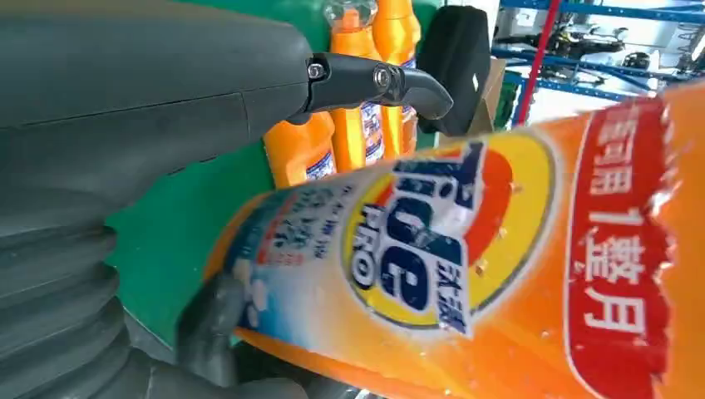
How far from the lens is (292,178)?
0.382m

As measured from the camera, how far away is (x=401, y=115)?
0.546 metres

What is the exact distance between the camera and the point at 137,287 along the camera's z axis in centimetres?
30.9
